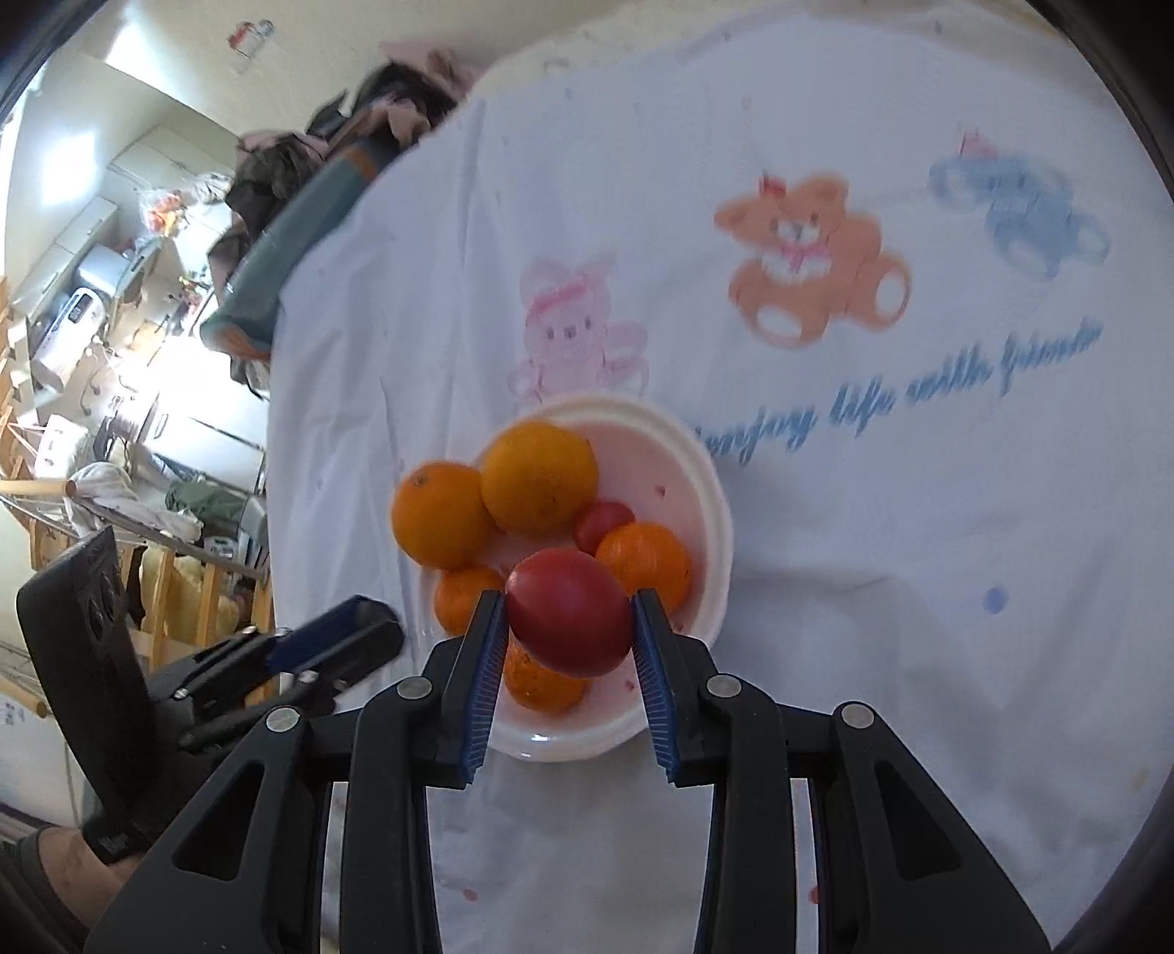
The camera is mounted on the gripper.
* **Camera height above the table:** 19.1 centimetres
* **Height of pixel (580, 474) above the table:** 1.9 centimetres
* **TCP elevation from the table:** 8.2 centimetres
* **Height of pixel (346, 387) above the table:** 3.6 centimetres
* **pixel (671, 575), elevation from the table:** 2.0 centimetres
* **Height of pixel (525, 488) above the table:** 3.6 centimetres
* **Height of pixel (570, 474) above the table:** 2.3 centimetres
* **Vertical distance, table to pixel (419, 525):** 5.2 centimetres
